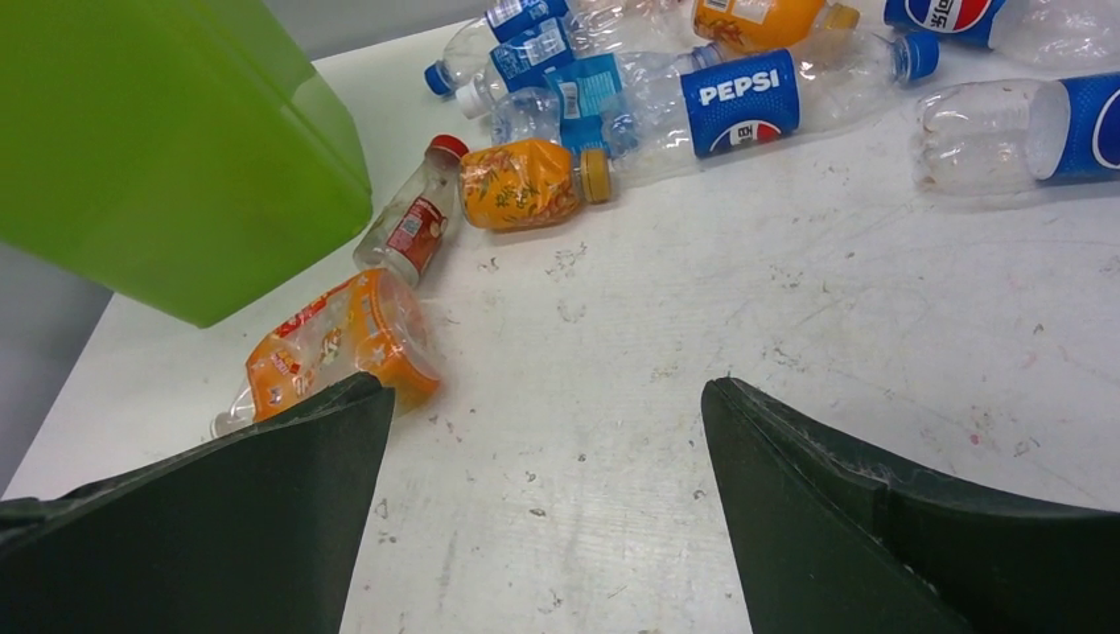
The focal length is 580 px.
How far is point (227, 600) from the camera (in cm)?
7.7
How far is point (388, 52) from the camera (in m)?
0.704
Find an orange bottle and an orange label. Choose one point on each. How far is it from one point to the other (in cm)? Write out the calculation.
Orange bottle: pixel (760, 32), depth ≈ 43.4 cm
Orange label: pixel (519, 190), depth ≈ 44.6 cm
Gap in the image plane ≈ 21.9 cm
Depth gap = 44.6 - 43.4 = 1.2 cm
Straight-line distance = sqrt(gap in the image plane^2 + depth gap^2) = sqrt(21.9^2 + 1.2^2) = 21.9 cm
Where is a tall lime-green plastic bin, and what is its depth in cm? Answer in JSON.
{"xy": [184, 181], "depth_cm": 45.1}
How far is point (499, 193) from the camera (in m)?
0.447
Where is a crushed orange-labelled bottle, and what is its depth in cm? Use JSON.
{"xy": [355, 333], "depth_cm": 41.0}
